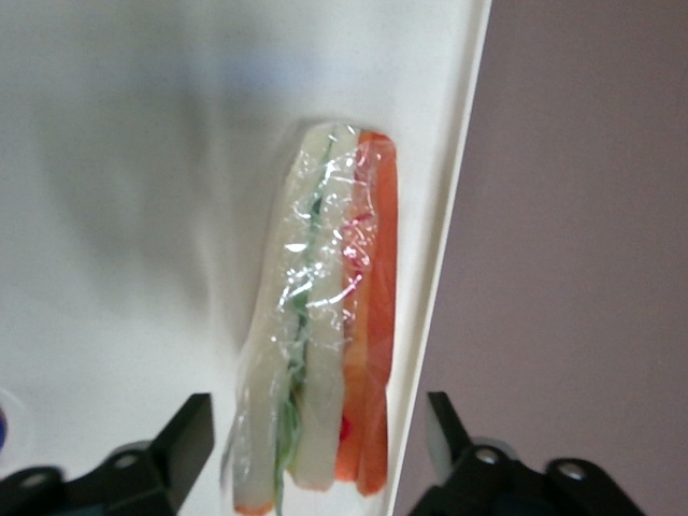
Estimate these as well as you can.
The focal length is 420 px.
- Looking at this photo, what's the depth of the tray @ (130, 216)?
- 19.0 cm.
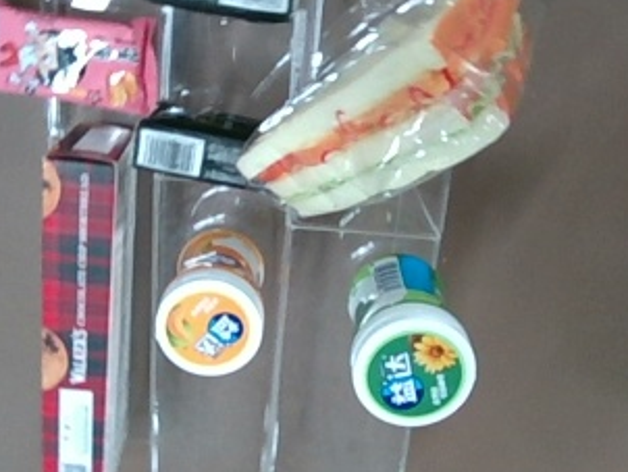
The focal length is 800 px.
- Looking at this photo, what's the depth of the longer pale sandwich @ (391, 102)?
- 30.3 cm.
